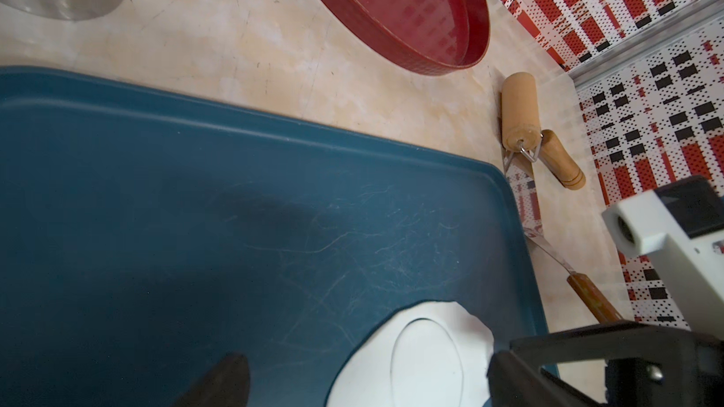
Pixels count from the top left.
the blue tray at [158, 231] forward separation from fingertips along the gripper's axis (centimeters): 4.6
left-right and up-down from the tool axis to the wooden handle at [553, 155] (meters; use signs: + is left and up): (-0.248, -0.039)
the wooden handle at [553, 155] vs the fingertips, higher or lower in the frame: higher
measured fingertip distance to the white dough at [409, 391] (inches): 4.0
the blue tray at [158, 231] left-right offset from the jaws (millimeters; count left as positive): 89
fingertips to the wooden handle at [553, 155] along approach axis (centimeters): 31.2
